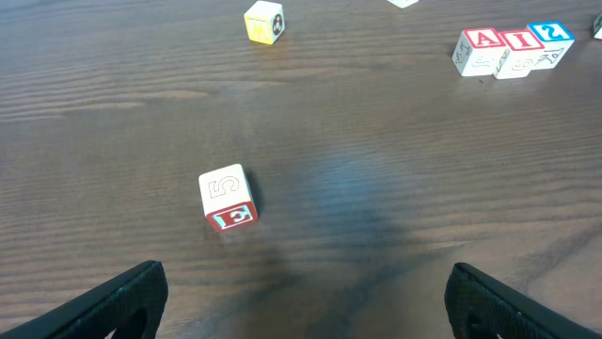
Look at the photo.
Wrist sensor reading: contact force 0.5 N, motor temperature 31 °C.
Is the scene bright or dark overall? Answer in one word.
Bright
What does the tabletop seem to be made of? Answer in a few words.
Brown, grained wood
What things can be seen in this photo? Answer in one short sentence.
Several small letter blocks sit on a dark wooden table, with two black gripper fingers at the bottom.
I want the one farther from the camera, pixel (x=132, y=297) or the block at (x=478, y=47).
block at (x=478, y=47)
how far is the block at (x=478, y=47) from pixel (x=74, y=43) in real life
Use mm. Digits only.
430
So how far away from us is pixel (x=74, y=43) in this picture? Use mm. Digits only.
352
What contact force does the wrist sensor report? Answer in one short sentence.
The wrist sensor reports a contact force of 0.5 N.
